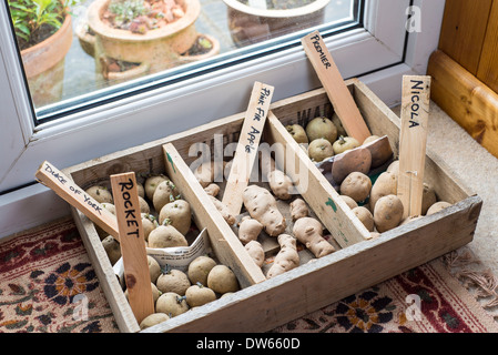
How long would the wooden plant label @ (132,244) be if I held it up to a ruler (centimeters)? Roughly is fine. Number only.

18

What does the wooden plant label @ (132,244) measure across (centimeters)? Roughly is fine. Number only.

3

What's the length of the vector from the wooden plant label @ (132,244) to the sprouting potato @ (166,237) (centimeters)? Roughly is fine. Number only.

10

Distance of the wooden plant label @ (132,244) from the lens (centimeters)? Roughly is fine. Number only.

125

Quick one: depth of the sprouting potato @ (166,237) (centimeters)? Roughly is fine. Number only.

134

